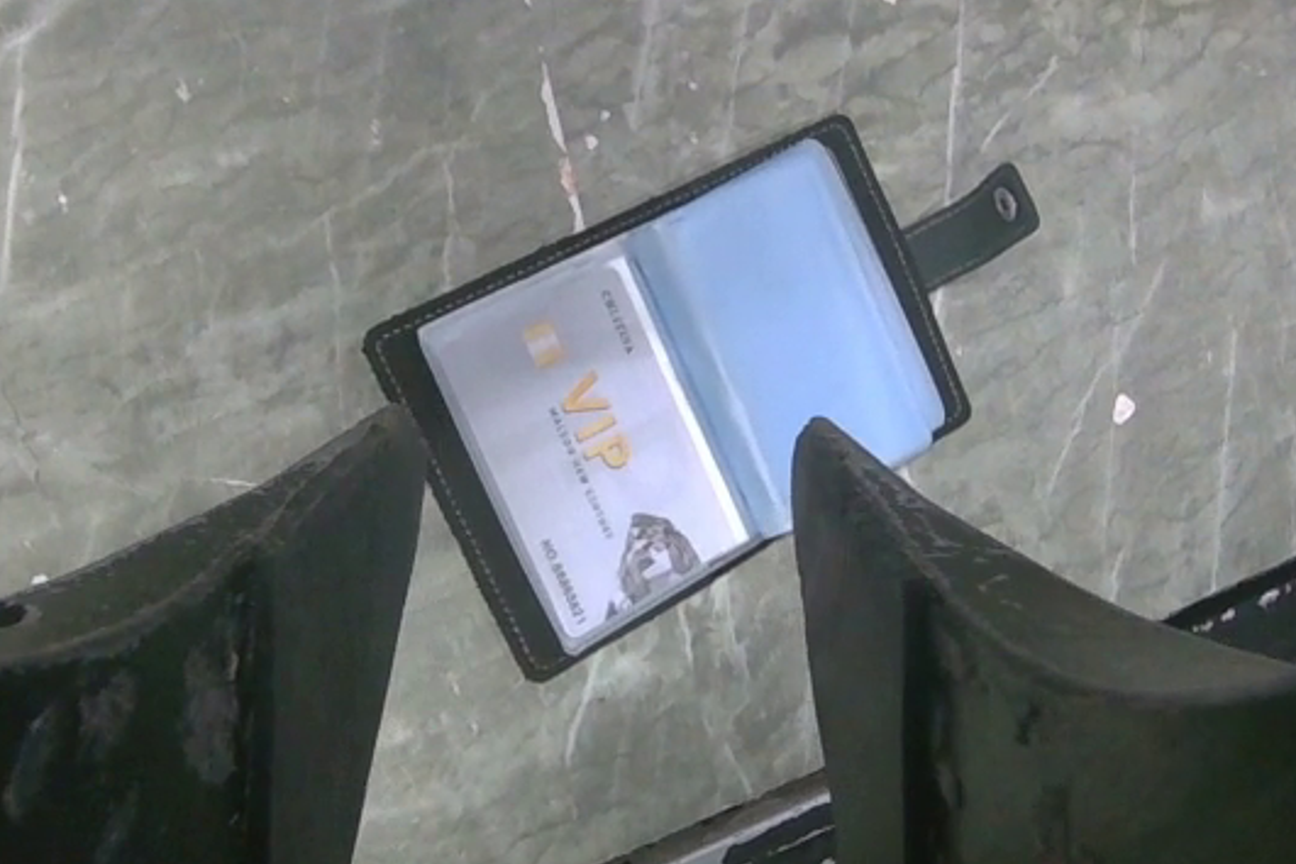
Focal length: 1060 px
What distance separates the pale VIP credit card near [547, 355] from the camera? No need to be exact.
0.28 metres, roughly.

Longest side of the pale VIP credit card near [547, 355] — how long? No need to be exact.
About 0.09 metres.

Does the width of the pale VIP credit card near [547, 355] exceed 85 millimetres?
no

